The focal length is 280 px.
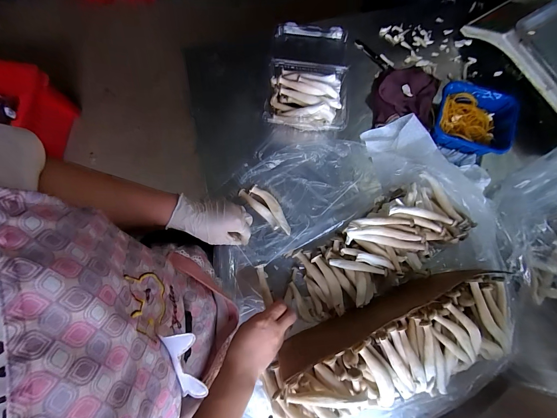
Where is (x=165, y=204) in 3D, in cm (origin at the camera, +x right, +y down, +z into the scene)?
(-16.8, -0.7, 41.4)

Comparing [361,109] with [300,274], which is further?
[361,109]

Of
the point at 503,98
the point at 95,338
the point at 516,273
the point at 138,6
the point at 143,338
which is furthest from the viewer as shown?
the point at 138,6

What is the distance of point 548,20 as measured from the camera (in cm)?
50.7

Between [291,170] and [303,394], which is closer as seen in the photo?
[303,394]

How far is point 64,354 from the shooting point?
0.18 meters

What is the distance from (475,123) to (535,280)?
305 mm

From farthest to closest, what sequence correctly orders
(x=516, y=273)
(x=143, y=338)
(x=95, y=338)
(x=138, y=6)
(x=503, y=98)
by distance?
1. (x=138, y=6)
2. (x=503, y=98)
3. (x=516, y=273)
4. (x=143, y=338)
5. (x=95, y=338)

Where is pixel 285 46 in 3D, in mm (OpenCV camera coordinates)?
(16, -366, 630)

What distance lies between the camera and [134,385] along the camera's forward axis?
0.21m

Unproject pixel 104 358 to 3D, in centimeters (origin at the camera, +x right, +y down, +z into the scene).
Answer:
(-12.3, 10.5, 19.7)

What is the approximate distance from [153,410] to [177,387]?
0.04 m

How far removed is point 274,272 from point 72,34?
186.8cm

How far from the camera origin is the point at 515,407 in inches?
17.35

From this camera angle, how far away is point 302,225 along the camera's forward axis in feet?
1.76

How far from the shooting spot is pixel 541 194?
0.52m

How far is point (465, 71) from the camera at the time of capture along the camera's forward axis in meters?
0.60

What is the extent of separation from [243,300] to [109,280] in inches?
12.86

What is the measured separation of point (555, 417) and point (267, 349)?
415mm

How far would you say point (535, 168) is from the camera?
52.8cm

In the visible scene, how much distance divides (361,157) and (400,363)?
0.36 metres

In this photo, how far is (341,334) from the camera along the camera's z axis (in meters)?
0.43

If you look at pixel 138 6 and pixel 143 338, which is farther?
pixel 138 6
